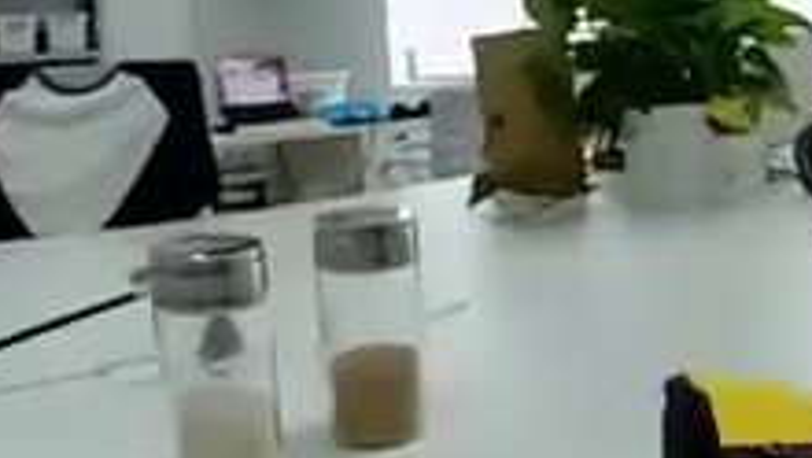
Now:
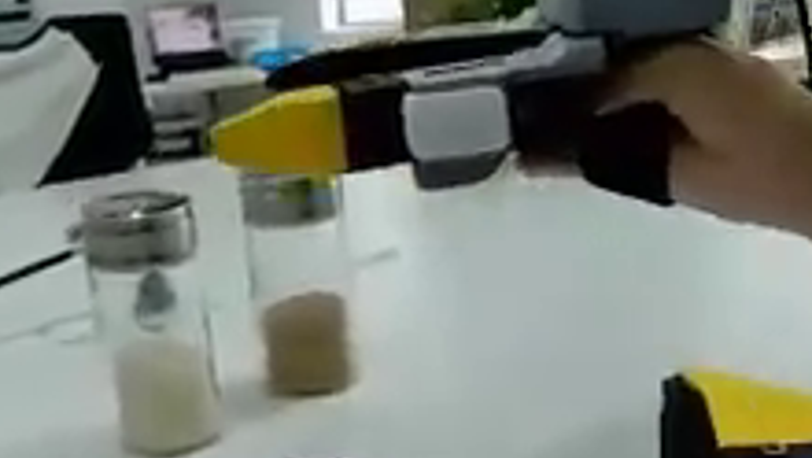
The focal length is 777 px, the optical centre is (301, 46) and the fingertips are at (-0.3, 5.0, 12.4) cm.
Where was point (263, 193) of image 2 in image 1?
[337, 238]
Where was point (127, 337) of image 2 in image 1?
[191, 382]
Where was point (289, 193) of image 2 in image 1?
[363, 239]
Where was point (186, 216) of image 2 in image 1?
[257, 258]
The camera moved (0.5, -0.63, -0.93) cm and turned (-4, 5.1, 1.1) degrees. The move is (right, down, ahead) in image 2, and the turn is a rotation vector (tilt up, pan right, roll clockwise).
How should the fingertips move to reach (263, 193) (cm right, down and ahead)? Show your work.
Same point in image 1: (337, 238)
Lens distortion: too large to triangulate
Estimated depth ≈ 39.1 cm
Right of the camera = (x - centre x) · depth / focal length = (263 - 301) · 39.1 / 777 = -1.9 cm
Down from the camera = (y - centre y) · depth / focal length = (193 - 46) · 39.1 / 777 = 7.4 cm
Offset = (right, down, depth) - fingertips = (-1.9, 7.4, 39.1) - (-0.3, 5.0, 12.4) = (-1.6, 2.4, 26.7) cm
Between the fingers? no
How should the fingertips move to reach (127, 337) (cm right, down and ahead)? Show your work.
Same point in image 1: (191, 382)
Lens distortion: too large to triangulate
Estimated depth ≈ 33.2 cm
Right of the camera ≈ -8.0 cm
Down from the camera ≈ 13.3 cm
Offset = (right, down, depth) - fingertips = (-8.0, 13.3, 33.2) - (-0.3, 5.0, 12.4) = (-7.7, 8.3, 20.8) cm
Between the fingers? no
